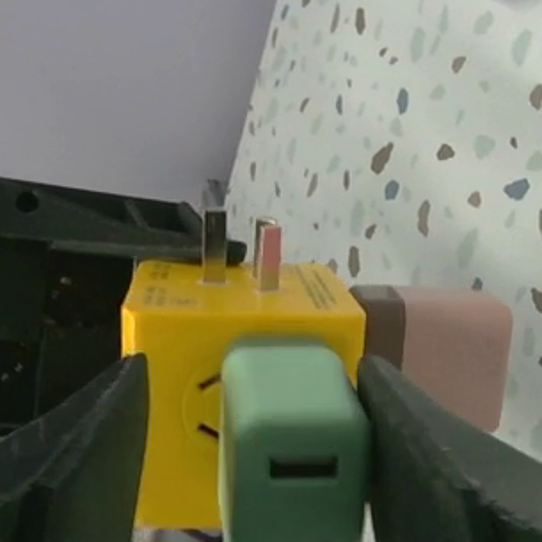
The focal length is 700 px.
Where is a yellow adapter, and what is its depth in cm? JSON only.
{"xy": [182, 317], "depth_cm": 15.3}
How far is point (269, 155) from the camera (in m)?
0.610
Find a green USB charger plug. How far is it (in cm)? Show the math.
Location: (297, 427)
Edge pixels: (221, 467), (368, 470)
Size in pixels = sqrt((368 - 221)^2 + (470 - 467)^2) = 147 px
Actual size: about 2.7 cm
Distance from the camera = focal length * actual size / size in pixels = 700 * 2.7 / 147 = 12.9 cm
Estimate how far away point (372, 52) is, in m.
0.441
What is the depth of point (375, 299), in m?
0.182
